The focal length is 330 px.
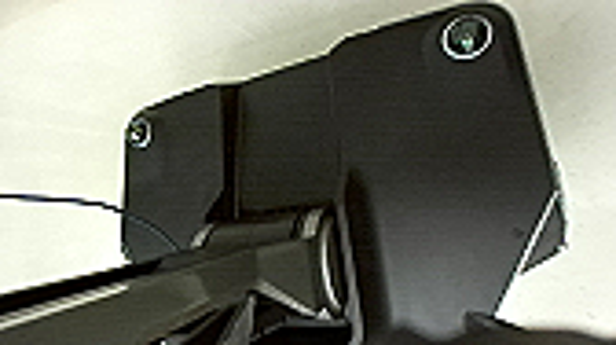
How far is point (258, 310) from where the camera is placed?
300 millimetres

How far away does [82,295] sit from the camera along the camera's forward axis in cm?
16.8

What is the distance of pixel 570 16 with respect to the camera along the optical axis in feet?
1.91

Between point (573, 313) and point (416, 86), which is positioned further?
point (573, 313)

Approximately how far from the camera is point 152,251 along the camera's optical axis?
56.1 cm

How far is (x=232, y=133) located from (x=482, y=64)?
1.223 feet

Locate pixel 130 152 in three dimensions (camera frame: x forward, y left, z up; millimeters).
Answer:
(612, 327, 37)

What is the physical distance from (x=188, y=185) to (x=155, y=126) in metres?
0.14

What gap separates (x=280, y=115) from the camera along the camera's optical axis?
0.54 m

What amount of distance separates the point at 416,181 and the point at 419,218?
0.04 m

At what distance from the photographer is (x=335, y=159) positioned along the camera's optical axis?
46.6cm

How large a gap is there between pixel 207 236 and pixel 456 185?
303mm

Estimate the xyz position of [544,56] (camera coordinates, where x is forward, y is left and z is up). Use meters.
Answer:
(0.591, -0.424, 0.207)

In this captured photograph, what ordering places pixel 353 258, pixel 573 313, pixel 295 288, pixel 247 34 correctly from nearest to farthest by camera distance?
1. pixel 295 288
2. pixel 353 258
3. pixel 573 313
4. pixel 247 34

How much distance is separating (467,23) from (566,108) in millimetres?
324

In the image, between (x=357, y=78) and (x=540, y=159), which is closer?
(x=540, y=159)

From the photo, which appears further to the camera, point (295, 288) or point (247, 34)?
point (247, 34)

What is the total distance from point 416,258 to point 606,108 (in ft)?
1.51

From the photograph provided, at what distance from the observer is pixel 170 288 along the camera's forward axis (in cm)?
20.4

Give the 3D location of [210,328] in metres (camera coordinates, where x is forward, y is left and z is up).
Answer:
(0.199, 0.058, -0.094)

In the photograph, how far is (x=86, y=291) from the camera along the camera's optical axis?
0.18 meters

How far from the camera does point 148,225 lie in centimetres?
56.6

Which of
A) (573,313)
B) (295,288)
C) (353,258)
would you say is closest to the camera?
(295,288)
